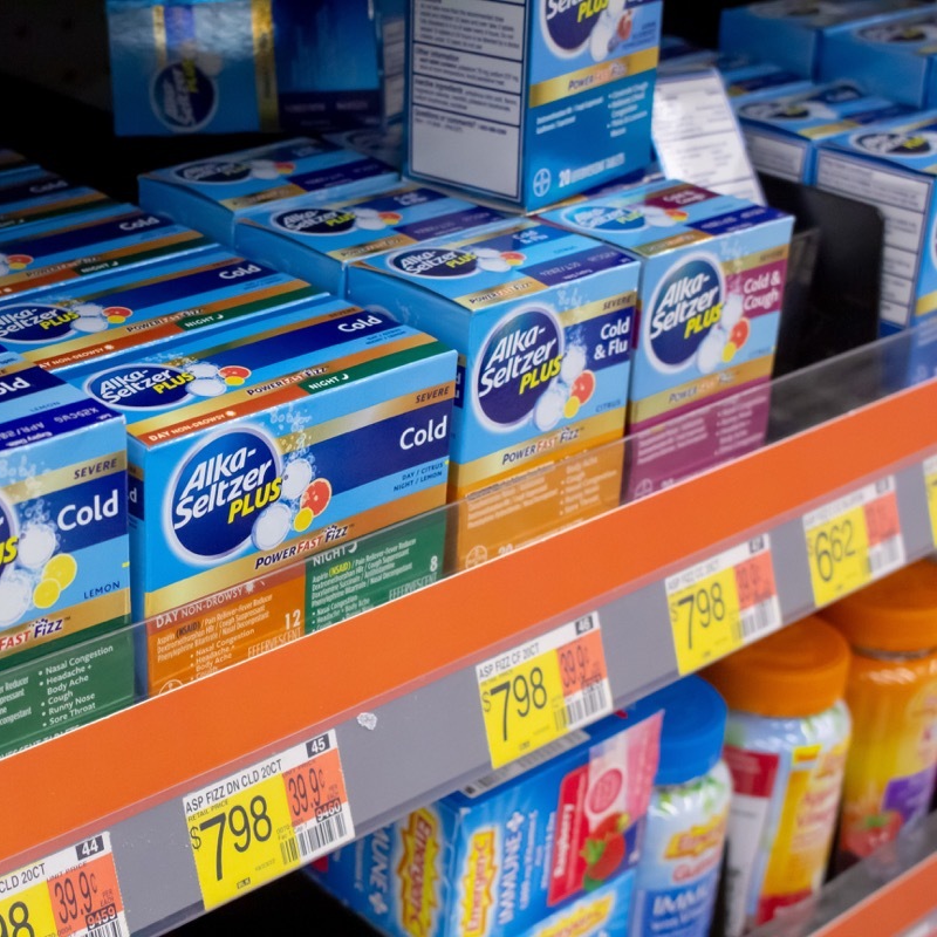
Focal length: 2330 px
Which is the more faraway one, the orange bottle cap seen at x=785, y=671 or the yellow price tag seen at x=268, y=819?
It would be the orange bottle cap.

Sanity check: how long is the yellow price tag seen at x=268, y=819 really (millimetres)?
61 mm.

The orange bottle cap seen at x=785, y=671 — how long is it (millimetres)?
Looks like 62 mm.

